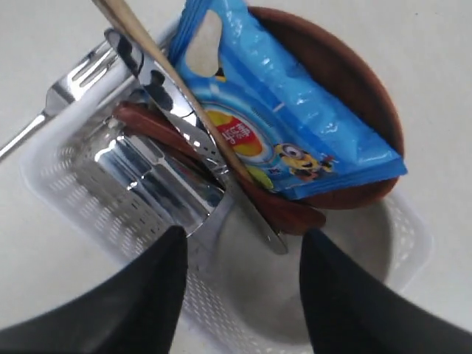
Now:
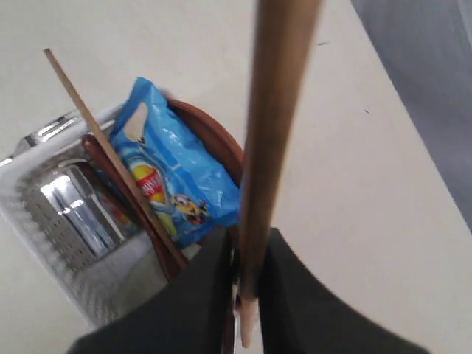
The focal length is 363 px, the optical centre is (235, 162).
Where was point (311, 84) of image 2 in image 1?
out of view
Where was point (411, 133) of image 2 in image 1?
out of view
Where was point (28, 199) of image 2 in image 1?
[80, 172]
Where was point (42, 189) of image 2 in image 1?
[96, 157]
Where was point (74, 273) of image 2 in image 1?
hidden
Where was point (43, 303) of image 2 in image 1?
hidden
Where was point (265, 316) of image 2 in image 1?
on the gripper
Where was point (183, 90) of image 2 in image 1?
out of view
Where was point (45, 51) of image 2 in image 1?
out of view
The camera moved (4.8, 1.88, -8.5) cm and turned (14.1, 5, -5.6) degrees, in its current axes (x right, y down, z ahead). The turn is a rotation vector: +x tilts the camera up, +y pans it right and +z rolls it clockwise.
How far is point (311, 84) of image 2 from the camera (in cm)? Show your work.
Same point in image 1: out of view, so can't triangulate
Depth: about 45.5 cm
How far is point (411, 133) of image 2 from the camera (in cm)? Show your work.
Same point in image 1: out of view, so can't triangulate
Depth: about 51.0 cm
